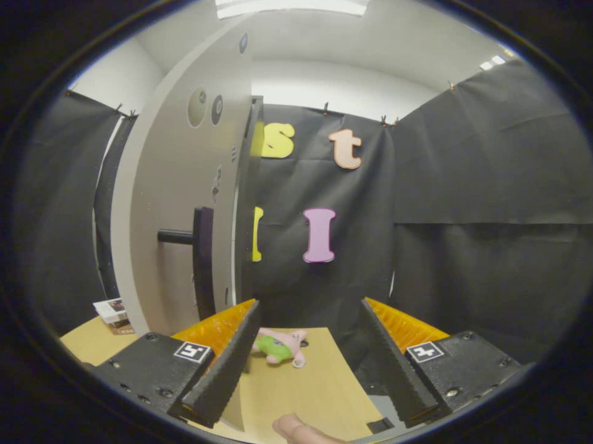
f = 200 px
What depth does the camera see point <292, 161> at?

1.03 m.

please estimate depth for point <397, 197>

1.02 m.

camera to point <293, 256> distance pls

1.03 m.

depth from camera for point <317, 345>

0.70 m.

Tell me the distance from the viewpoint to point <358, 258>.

1.04 m.

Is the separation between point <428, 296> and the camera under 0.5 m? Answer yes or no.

No.

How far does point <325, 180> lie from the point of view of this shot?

1.05 m.

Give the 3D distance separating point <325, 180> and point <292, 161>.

0.22 m.

